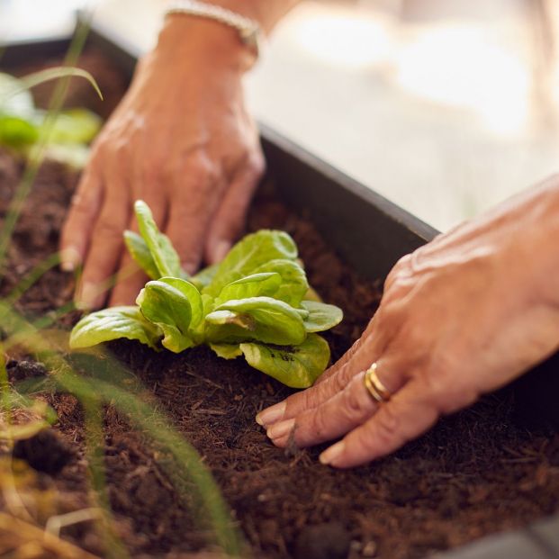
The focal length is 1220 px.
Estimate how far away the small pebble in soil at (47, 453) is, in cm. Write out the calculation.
Edges: (18, 440), (56, 476)
Physical size ~ 2.2 cm
Size in pixels = sqrt((56 - 18)**2 + (476 - 440)**2) = 52 px
Depth = focal length * physical size / size in pixels = 1220 * 2.2 / 52 = 51.6 cm
